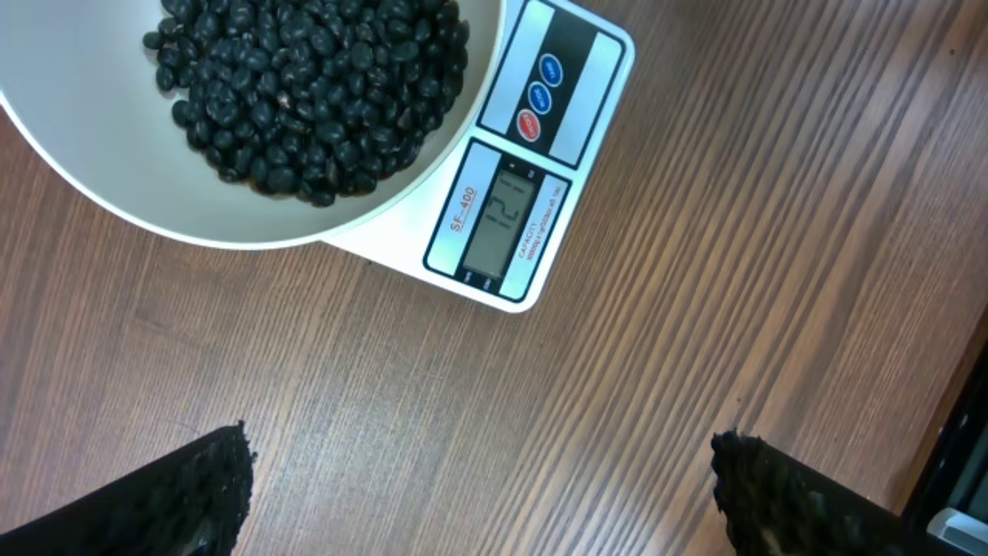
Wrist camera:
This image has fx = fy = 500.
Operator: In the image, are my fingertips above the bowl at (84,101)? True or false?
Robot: False.
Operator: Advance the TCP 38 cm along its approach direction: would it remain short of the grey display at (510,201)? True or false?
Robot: False.
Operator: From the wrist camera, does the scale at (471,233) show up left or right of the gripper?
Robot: left
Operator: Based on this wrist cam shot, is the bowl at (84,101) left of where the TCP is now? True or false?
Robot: True.
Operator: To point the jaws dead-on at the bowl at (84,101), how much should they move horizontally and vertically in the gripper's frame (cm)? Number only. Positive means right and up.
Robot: (-14.9, 5.1)
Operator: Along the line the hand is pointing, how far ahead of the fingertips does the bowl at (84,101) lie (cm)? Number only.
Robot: 11.9
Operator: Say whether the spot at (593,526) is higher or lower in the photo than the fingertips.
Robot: Lower.
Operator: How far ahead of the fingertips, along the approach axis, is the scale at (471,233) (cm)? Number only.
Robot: 16.5
